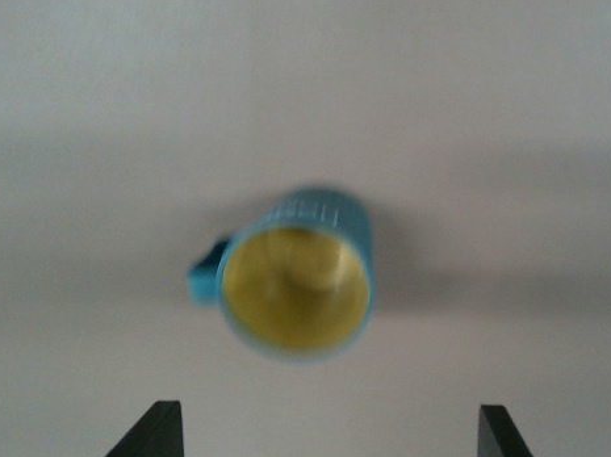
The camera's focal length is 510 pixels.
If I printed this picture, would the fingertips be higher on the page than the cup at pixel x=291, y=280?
No.
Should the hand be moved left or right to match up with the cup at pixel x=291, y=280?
Hmm, left.
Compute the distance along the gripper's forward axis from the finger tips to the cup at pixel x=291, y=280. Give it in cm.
Still 19.9 centimeters.
